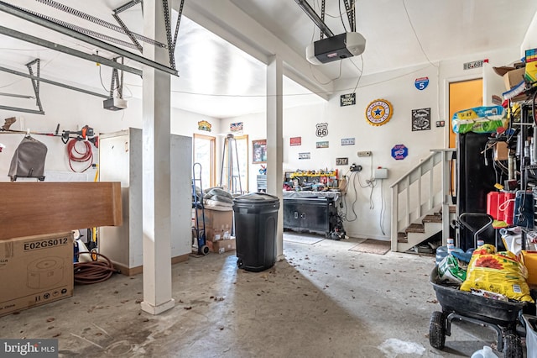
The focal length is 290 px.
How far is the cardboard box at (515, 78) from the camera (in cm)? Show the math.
Edges: (503, 79), (524, 73)
Real size ≈ 20.6 cm
Size in the image = √((524 - 503)² + (79 - 73)²) = 22 px
Distance = focal length × real size / size in the image = 290 × 20.6 / 22 = 271.5 cm
